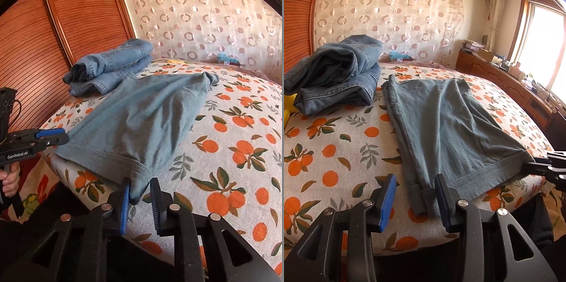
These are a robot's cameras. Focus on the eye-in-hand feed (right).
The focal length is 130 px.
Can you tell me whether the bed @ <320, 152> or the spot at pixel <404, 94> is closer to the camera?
The bed @ <320, 152>

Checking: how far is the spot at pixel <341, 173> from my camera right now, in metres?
Roughly 0.123 metres

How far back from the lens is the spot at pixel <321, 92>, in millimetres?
Roughly 145 millimetres

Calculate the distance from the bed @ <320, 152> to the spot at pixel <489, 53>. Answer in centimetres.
Roughly 209.8 centimetres

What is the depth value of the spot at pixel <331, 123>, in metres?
Roughly 0.168 metres

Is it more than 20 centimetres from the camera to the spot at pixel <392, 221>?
No

